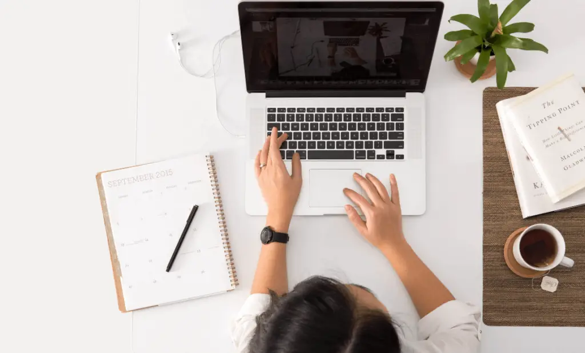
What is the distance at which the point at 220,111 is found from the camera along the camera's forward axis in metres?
0.92

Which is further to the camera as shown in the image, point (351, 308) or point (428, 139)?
point (428, 139)

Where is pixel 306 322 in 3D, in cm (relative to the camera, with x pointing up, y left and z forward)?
(-23, -2, 66)

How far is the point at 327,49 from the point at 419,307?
53cm

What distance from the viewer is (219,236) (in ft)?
2.88

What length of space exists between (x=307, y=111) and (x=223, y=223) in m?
0.29

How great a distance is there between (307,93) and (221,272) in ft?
1.34

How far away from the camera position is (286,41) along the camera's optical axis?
778 millimetres

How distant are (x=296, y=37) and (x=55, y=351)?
0.81 meters

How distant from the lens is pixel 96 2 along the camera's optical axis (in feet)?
3.15

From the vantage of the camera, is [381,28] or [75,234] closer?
[381,28]

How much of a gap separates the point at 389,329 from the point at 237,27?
687 millimetres

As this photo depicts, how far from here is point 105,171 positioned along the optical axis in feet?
2.99

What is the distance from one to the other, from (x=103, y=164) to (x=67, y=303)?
11.9 inches

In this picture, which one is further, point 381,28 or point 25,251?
point 25,251

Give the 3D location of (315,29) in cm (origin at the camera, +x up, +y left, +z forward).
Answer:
(26, -4, 75)

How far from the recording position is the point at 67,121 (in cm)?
94

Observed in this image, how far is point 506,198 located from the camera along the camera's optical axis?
0.86m

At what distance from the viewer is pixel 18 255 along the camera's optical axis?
3.00ft

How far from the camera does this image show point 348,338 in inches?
25.6

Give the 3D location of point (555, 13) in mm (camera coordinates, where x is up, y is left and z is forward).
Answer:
(352, -567, 914)
